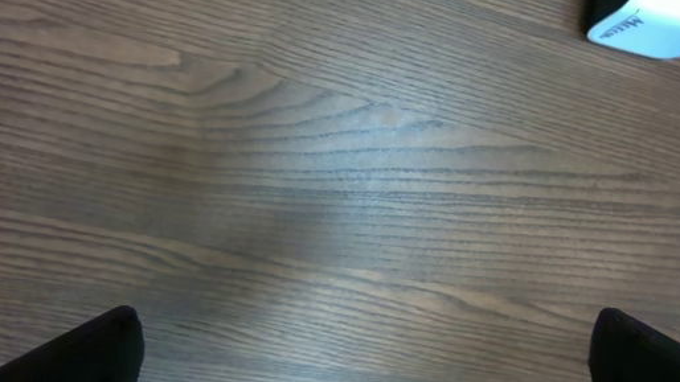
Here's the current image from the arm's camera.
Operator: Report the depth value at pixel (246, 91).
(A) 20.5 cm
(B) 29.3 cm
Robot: (B) 29.3 cm
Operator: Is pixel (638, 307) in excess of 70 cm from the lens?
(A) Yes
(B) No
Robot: (B) No
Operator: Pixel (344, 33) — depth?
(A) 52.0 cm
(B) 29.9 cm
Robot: (B) 29.9 cm
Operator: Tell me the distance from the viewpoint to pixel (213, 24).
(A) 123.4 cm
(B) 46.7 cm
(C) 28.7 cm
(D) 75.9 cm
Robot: (C) 28.7 cm
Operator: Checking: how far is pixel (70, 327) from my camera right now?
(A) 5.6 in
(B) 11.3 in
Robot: (B) 11.3 in
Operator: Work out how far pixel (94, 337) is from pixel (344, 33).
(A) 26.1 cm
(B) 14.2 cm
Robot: (A) 26.1 cm
